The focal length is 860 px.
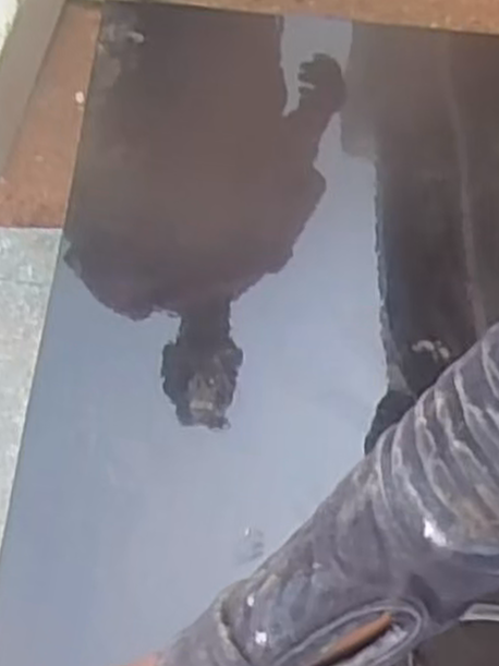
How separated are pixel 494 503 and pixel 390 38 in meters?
0.462

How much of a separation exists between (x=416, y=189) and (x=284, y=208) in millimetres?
92

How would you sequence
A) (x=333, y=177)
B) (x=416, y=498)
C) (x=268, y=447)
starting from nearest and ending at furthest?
(x=416, y=498), (x=268, y=447), (x=333, y=177)

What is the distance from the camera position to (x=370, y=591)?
279mm

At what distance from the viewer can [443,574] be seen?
10.97 inches

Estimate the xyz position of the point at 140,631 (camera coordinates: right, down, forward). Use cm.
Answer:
(-6.4, 17.4, 48.7)

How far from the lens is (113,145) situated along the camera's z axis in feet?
2.049

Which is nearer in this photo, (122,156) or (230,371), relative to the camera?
(230,371)

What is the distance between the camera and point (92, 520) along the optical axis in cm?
50.4

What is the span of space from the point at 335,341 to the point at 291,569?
28.3 centimetres

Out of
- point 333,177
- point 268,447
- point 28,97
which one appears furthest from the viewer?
point 28,97

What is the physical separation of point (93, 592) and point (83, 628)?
21mm

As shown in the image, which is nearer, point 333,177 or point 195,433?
point 195,433

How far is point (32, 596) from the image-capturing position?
485mm

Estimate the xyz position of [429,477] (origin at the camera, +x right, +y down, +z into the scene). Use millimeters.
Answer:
(58, 47, 278)

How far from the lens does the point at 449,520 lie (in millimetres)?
274

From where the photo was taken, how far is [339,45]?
640 millimetres

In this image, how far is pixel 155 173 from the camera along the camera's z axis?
62.2 cm

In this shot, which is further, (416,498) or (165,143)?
(165,143)

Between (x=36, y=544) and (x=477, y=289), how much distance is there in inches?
12.85

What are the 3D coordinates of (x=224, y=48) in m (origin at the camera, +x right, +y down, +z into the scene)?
(-0.019, -0.210, 0.658)

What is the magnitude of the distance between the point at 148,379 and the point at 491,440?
0.309 metres

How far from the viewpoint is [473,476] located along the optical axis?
0.888 ft
